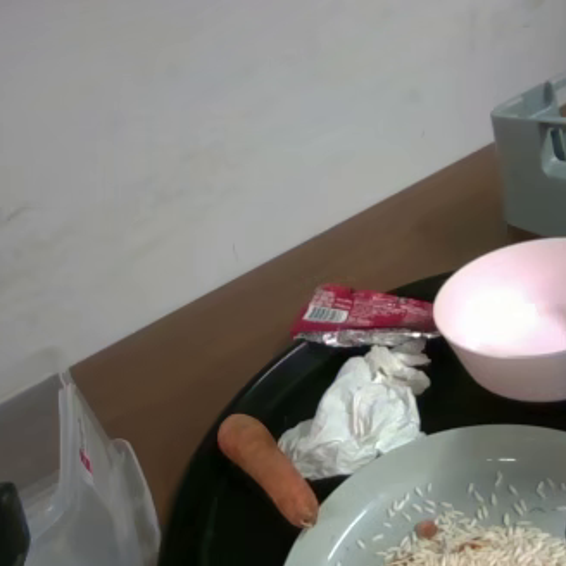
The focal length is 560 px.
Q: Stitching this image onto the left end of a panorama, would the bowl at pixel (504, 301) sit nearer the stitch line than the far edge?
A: yes
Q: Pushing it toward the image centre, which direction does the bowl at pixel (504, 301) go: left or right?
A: left
